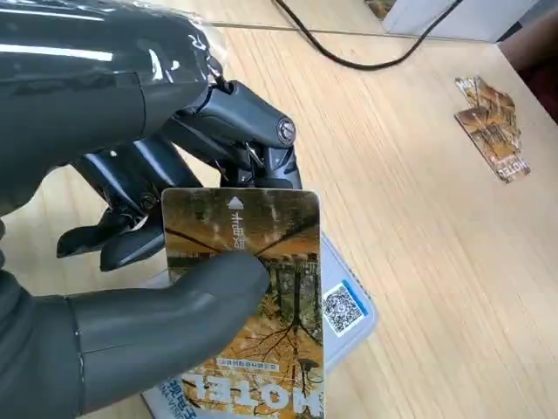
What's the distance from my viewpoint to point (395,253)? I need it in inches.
approx. 10.6 in
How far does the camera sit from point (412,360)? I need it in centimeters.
approx. 23.4 cm
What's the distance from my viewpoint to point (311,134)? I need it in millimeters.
approx. 285 mm
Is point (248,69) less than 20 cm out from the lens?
no
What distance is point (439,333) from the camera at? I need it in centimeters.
approx. 25.3 cm
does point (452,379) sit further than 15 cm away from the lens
yes
